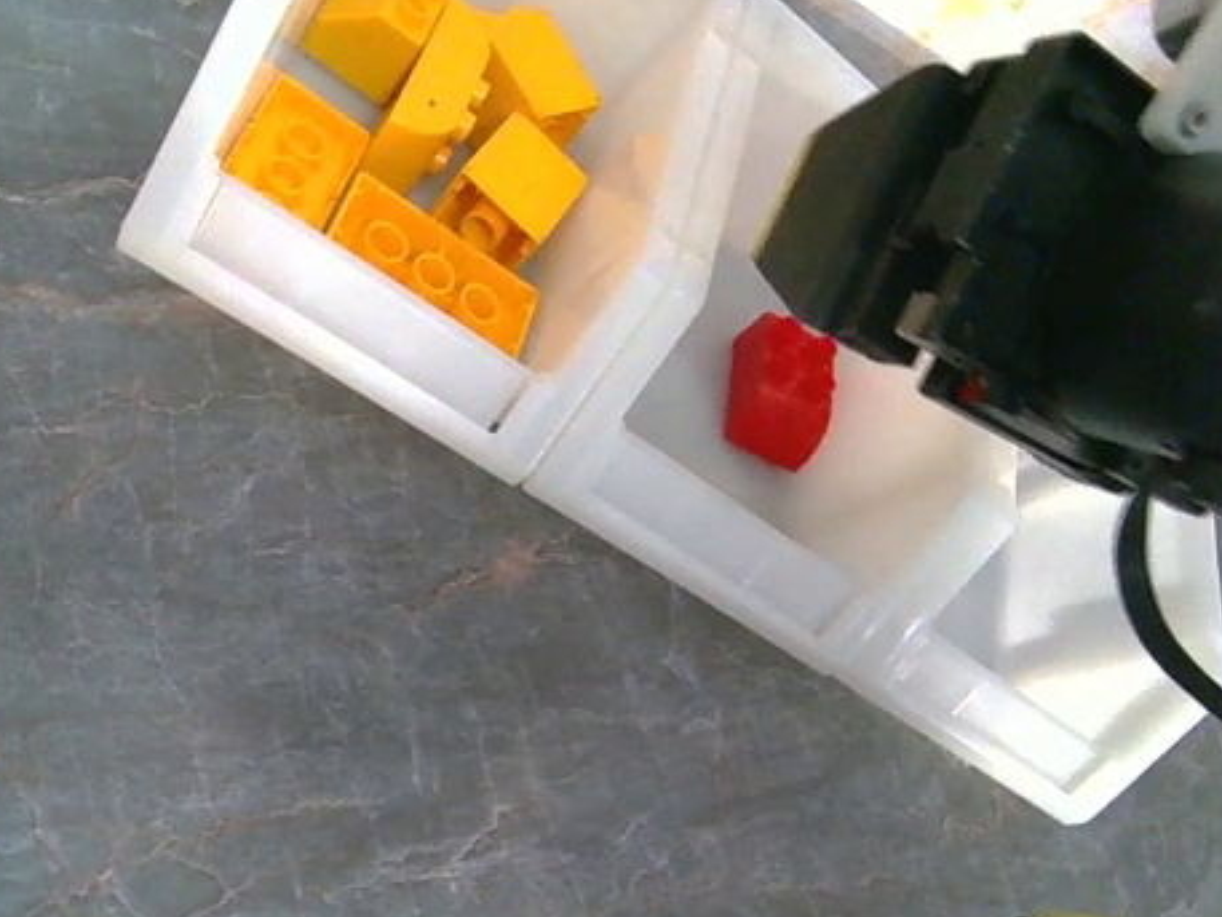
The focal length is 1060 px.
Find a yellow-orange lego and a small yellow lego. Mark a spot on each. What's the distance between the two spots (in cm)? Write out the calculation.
Yellow-orange lego: at (383, 228), depth ≈ 29.8 cm
Small yellow lego: at (520, 183), depth ≈ 31.6 cm
Gap across the image ≈ 4.4 cm
Depth gap = 31.6 - 29.8 = 1.8 cm
Total distance = √(gap across the image² + depth gap²) = √(4.4² + 1.8²) = 4.8 cm
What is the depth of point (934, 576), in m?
0.311
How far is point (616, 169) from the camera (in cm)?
31.7
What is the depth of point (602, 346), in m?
0.272
